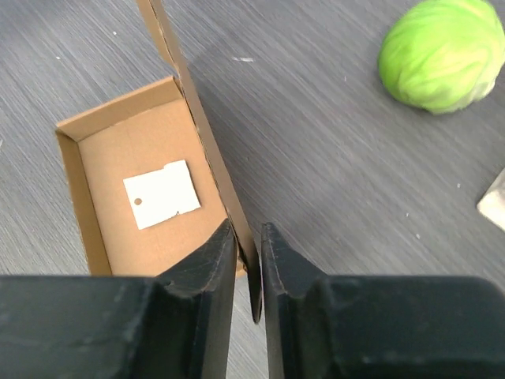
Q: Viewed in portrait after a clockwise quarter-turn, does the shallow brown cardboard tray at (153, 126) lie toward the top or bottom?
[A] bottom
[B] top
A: [B] top
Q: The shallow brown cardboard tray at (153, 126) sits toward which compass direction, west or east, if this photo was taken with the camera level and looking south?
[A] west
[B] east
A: [B] east
